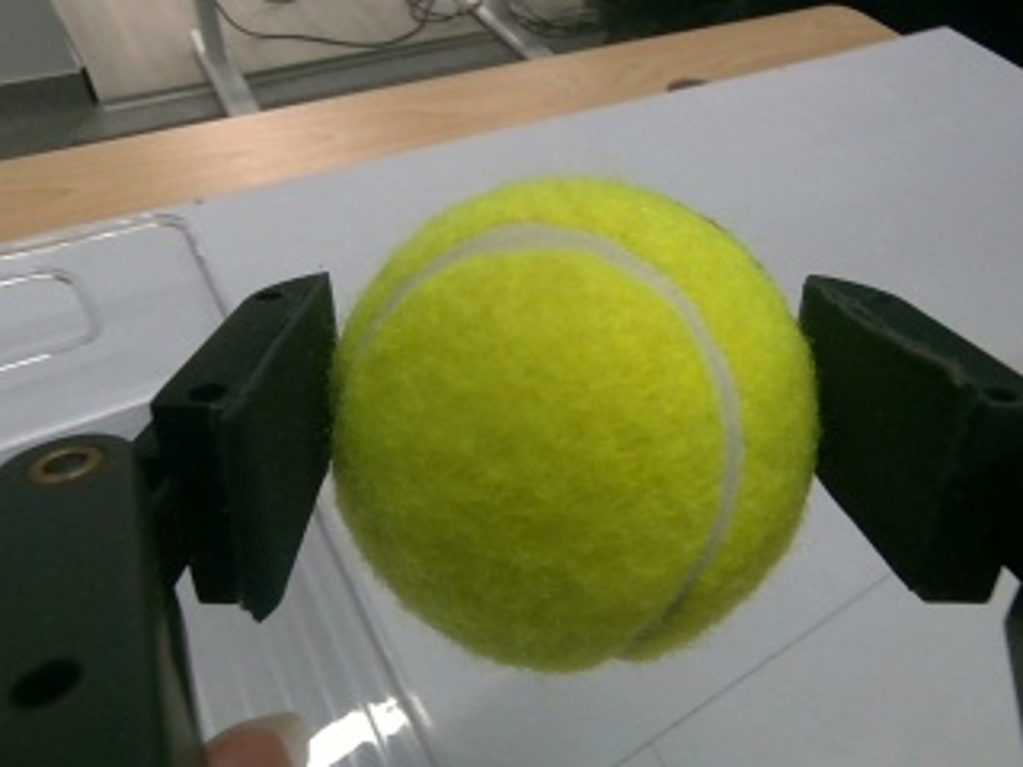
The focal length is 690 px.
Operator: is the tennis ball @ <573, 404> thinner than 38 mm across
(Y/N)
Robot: N
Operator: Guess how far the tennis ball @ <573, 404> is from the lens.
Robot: 8 cm
